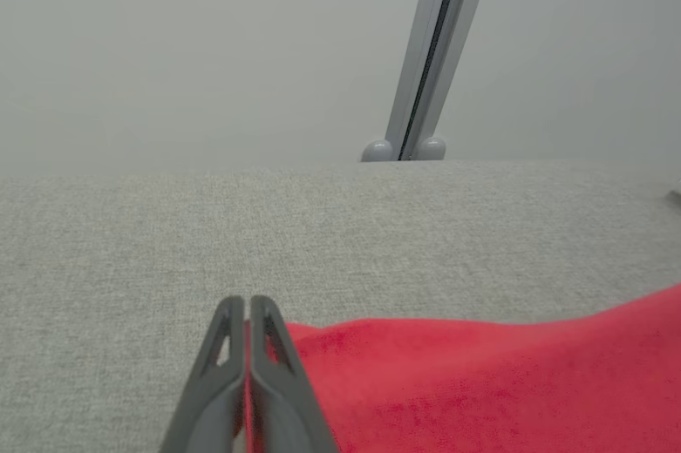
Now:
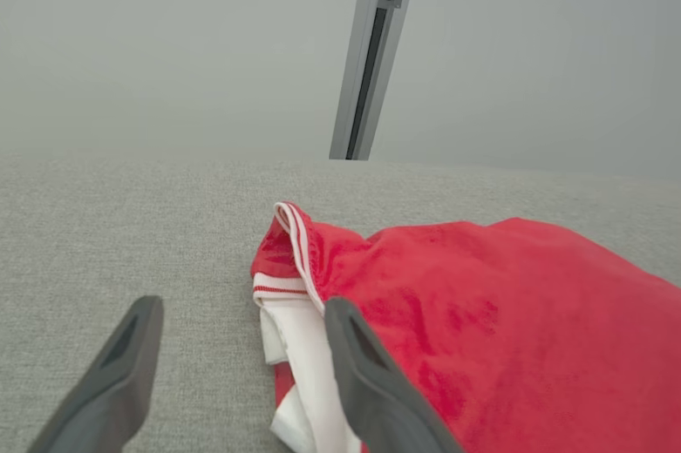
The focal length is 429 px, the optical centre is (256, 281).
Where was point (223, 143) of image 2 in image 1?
[255, 126]
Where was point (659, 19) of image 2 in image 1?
out of view
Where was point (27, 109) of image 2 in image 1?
out of view
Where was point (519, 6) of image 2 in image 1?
out of view
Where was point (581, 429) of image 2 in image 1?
out of view
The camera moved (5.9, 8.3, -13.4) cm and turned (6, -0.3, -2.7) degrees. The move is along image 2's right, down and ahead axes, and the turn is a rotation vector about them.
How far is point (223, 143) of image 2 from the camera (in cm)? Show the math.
In image 1: (255, 126)
Lens distortion: small
Without the rotation = (255, 126) rotated by (-6, 0.3, 2.7) degrees = (263, 175)
Disparity in x = 263 - 223 = 40 px
Pixels from centre = 263 - 256 = 7 px
Depth = (focal length * move right - pixels from centre * move ahead) / disparity = (429 * 5.9 - 7 * (-13.4)) / 40 = (2531.1 - (-93.8)) / 40 = 2624.9 / 40 = 65.6 cm
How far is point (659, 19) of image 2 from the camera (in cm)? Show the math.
In image 1: out of view, so can't triangulate
Depth ≈ 59.0 cm
